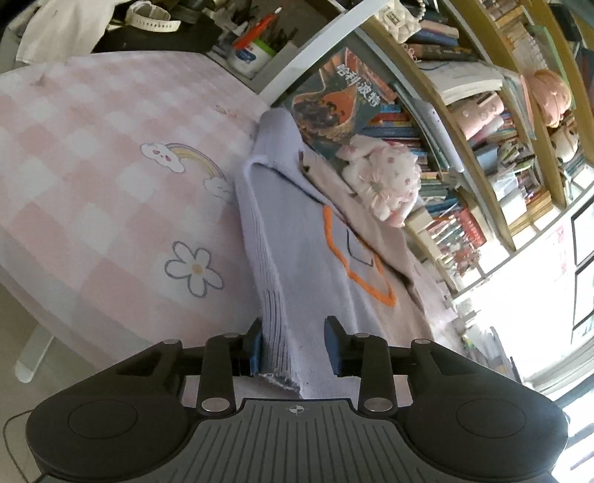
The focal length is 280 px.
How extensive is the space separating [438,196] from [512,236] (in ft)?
1.274

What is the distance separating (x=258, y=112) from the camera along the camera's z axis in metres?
0.471

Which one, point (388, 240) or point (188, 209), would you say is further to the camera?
point (388, 240)

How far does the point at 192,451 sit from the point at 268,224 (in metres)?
0.212

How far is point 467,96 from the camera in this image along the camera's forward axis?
1.807ft

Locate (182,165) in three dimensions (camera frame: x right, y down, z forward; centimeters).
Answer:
(-9.5, -7.5, 20.7)

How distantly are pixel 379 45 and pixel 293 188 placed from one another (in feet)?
1.846

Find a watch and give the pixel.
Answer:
[152, 18]

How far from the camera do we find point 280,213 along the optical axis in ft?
0.891

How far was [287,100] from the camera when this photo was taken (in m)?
0.540

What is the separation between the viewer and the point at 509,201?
2.229 ft

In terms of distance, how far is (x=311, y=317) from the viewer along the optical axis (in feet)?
0.651

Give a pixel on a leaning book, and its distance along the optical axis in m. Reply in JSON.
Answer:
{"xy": [345, 97], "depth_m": 0.534}

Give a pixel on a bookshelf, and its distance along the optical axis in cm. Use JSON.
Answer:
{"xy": [482, 148], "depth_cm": 60.9}

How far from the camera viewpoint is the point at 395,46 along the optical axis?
18.90 inches

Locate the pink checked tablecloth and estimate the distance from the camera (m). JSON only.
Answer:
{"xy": [92, 167], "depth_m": 0.133}

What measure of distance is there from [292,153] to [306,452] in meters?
0.370

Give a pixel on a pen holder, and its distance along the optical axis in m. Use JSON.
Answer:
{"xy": [256, 44], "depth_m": 0.521}

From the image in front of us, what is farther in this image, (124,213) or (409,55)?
(409,55)

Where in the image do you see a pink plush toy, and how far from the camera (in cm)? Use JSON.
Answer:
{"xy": [386, 178], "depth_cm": 60.2}

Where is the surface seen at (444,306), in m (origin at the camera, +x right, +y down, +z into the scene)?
(0.442, 0.152, 0.747)

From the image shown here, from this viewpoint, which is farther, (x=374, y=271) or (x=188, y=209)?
(x=374, y=271)

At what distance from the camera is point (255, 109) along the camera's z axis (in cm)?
46.2
